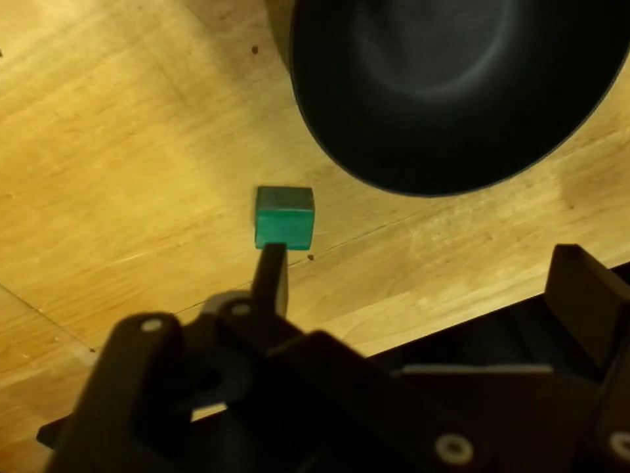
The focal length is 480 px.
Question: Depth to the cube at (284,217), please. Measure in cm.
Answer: 34.1

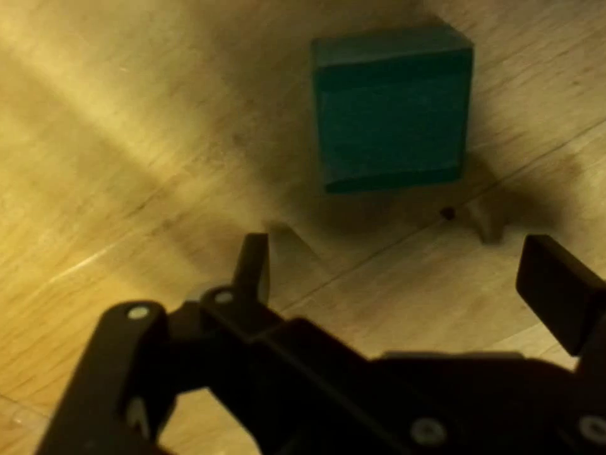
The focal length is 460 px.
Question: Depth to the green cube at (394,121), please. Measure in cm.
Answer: 12.0

